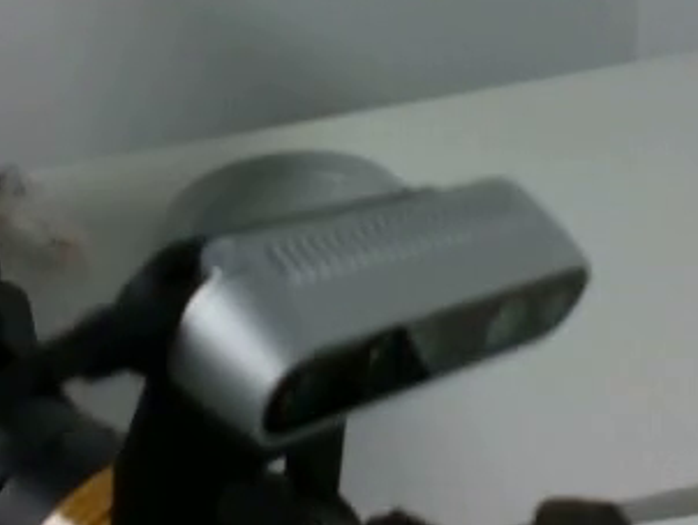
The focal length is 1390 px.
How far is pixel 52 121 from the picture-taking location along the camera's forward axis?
1.303 metres

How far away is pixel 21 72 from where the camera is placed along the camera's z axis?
1273 mm

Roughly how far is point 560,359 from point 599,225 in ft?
0.549

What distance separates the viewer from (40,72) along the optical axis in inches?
50.26

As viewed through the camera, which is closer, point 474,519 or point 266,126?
point 474,519

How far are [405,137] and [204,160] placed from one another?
0.546 ft

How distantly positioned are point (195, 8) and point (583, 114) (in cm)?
37.6

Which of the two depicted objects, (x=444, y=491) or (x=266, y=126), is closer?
(x=444, y=491)

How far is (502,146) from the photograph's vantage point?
110.7cm

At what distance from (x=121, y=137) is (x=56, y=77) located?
8.6cm

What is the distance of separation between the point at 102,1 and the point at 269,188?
296 millimetres

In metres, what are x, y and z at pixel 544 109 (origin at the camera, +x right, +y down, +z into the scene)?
(0.162, -0.127, 1.159)

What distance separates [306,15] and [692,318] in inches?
22.19

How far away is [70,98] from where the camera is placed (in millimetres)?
1296

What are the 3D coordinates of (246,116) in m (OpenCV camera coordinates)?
(-0.099, -0.141, 1.342)

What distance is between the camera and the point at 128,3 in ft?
4.129

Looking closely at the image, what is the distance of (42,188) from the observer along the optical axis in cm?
113.4

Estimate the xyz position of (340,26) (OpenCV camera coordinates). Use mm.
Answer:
(-8, -224, 1313)

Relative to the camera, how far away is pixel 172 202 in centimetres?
108.6

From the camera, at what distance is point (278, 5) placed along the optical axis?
1.289 metres
